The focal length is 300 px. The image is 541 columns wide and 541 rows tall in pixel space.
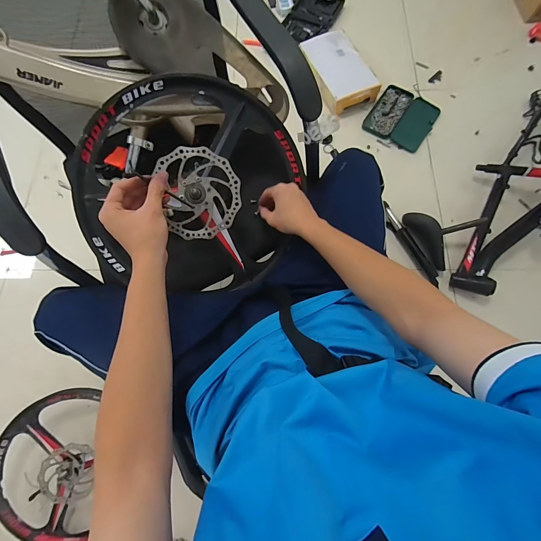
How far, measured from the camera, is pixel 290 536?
216mm

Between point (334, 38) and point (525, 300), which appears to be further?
point (334, 38)

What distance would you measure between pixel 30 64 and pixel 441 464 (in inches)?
30.41

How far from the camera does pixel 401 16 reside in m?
1.321

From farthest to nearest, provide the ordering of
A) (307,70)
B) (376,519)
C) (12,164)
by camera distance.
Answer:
(12,164), (307,70), (376,519)

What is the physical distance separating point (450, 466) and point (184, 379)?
0.354m

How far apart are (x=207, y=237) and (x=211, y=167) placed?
0.118 metres

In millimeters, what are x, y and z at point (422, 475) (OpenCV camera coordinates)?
(111, 149, 216)

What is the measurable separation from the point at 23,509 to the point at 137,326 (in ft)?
3.089

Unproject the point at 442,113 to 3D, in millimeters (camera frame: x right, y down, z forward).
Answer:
(721, -657, 1245)

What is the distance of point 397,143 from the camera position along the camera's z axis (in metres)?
1.168

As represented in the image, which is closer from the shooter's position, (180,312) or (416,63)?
(180,312)

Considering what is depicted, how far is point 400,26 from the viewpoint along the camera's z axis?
1309 mm

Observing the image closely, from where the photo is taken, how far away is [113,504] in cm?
25.5

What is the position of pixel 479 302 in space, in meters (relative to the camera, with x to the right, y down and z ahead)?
(0.709, 0.108, 1.009)

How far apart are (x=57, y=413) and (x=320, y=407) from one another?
916 millimetres

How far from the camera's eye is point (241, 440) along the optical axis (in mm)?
322

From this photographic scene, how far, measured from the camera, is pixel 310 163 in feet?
1.978

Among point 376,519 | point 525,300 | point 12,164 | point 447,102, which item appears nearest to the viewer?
point 376,519

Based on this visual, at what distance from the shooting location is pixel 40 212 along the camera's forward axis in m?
1.186

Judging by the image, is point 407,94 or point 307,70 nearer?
point 307,70

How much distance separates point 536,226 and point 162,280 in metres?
1.151

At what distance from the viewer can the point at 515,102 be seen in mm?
1190
